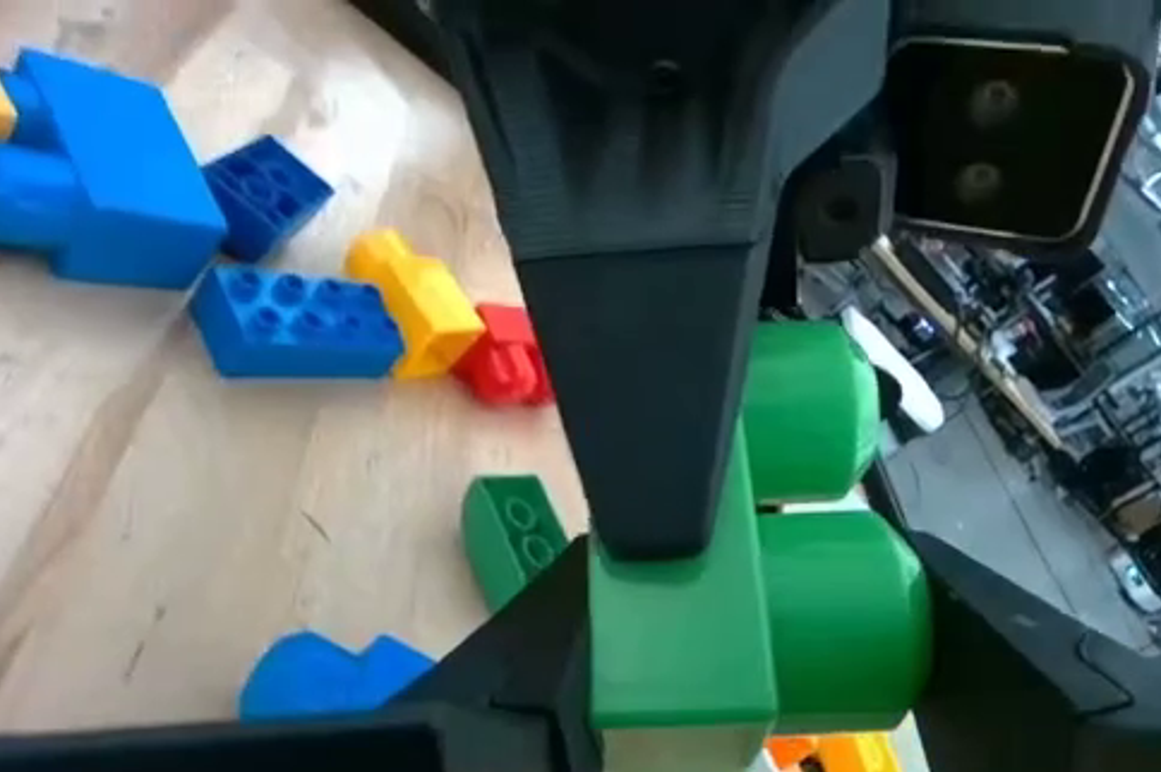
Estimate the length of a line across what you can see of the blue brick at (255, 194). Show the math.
Real size ~ 3.6 cm
Edge pixels: (222, 157), (291, 234)
Size in pixels = sqrt((291 - 222)**2 + (234 - 157)**2) = 103 px
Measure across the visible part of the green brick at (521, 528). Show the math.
Real size ~ 3.7 cm
Edge pixels: (466, 553), (556, 513)
Size in pixels = sqrt((556 - 466)**2 + (553 - 513)**2) = 98 px
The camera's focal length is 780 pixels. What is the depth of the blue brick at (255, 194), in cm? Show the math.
Distance from the camera = focal length * real size / size in pixels = 780 * 3.6 / 103 = 27.3 cm
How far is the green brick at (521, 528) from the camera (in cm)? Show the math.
Distance from the camera = focal length * real size / size in pixels = 780 * 3.7 / 98 = 29.4 cm
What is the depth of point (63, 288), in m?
0.228
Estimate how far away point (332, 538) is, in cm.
24.8
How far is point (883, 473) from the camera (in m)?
0.681
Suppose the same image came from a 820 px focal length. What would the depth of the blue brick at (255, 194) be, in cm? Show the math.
Distance from the camera = focal length * real size / size in pixels = 820 * 3.6 / 103 = 28.7 cm
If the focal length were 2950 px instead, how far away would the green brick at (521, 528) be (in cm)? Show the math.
Distance from the camera = focal length * real size / size in pixels = 2950 * 3.7 / 98 = 111.4 cm
